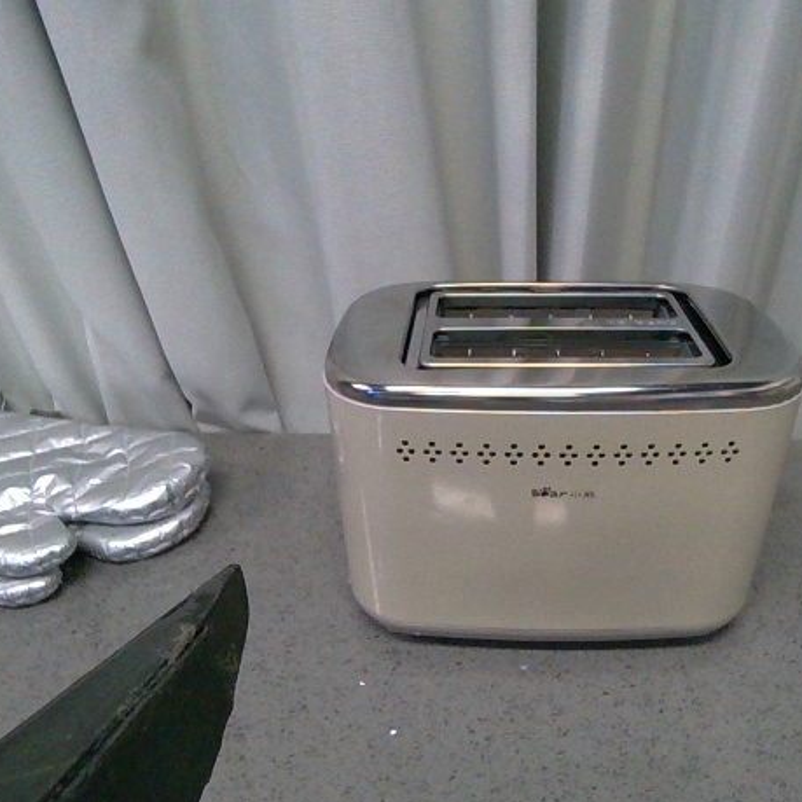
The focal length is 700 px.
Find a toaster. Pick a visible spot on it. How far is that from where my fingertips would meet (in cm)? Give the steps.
Where the fingertips would meet: pixel (519, 583), depth ~ 10.0 cm
Toaster: pixel (561, 449), depth ~ 33.8 cm
Forward = object depth - fingertip depth = 33.8 - 10.0 = 23.8 cm
Right of the fingertips ~ 3.9 cm
Down from the fingertips ~ -1.2 cm
Distance = sqrt(forward**2 + right**2 + down**2) = sqrt(23.8**2 + 3.9**2 + (-1.2)**2) = 24.1 cm
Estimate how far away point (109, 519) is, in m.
0.485
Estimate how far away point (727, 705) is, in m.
0.386
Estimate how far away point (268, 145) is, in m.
0.539
